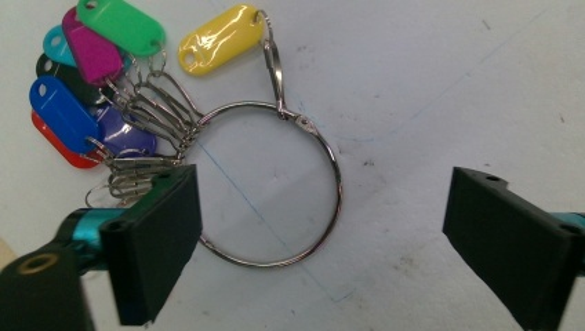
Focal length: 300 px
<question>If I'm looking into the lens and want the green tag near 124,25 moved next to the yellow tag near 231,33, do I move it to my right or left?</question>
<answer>left</answer>
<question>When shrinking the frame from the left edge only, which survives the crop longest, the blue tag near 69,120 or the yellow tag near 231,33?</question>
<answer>the yellow tag</answer>
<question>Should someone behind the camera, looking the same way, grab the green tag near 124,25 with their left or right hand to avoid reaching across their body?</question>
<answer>left</answer>
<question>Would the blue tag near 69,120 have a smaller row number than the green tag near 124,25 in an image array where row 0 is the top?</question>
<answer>no</answer>
